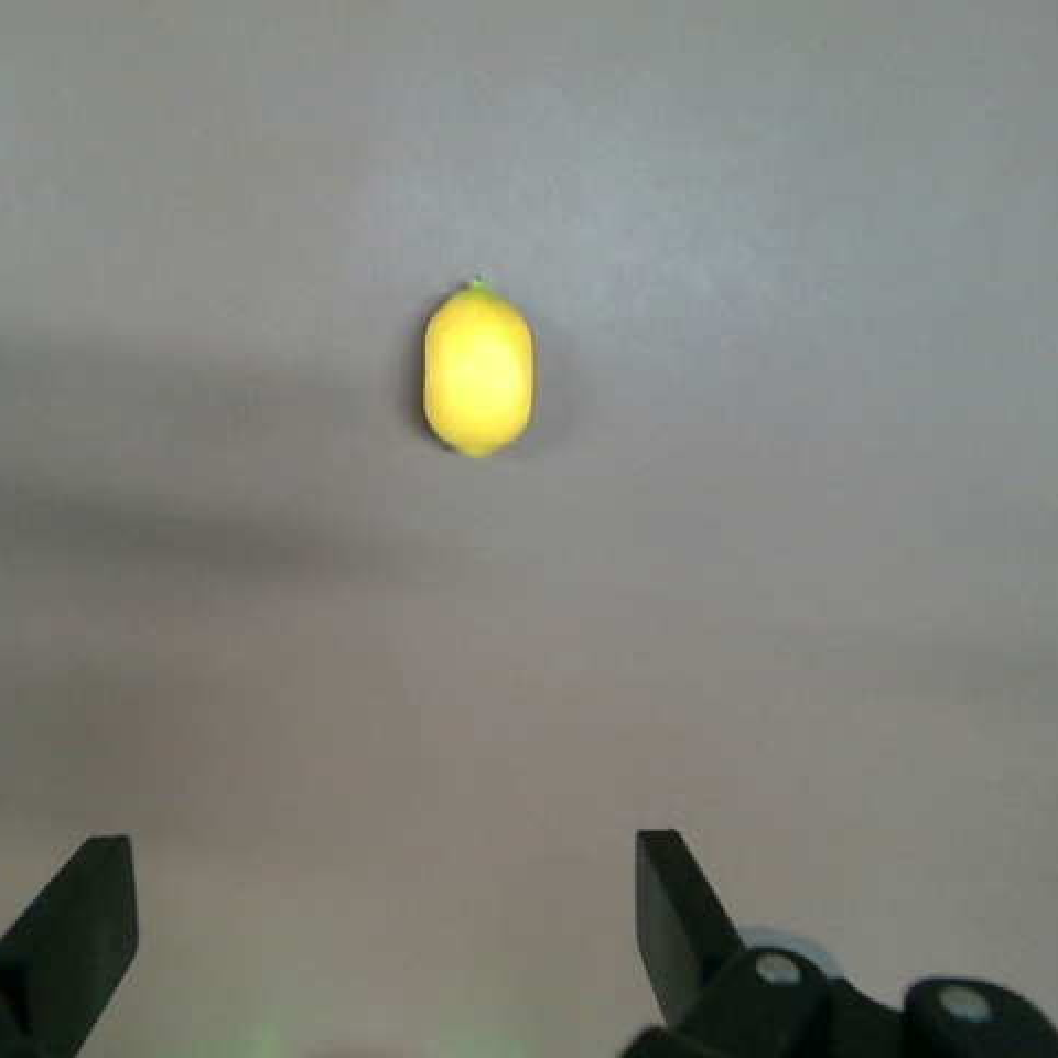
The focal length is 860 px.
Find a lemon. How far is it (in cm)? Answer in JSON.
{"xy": [474, 336], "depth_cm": 42.5}
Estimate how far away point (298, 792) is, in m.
0.56
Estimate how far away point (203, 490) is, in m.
0.50
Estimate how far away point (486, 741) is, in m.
0.55
